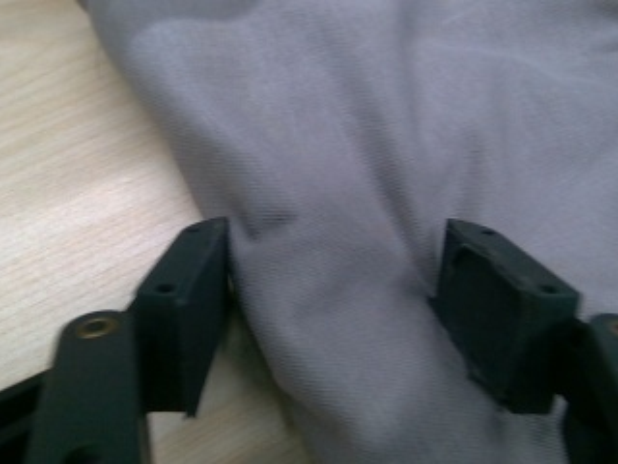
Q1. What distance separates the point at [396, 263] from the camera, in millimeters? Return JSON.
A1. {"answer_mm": 98}

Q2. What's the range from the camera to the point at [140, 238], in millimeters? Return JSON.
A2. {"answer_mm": 113}

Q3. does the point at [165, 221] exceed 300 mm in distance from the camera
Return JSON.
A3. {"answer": false}

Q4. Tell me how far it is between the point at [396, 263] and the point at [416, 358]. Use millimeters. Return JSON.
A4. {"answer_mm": 22}

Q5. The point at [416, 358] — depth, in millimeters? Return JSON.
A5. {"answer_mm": 88}

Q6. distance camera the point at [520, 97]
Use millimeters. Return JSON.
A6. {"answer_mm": 132}

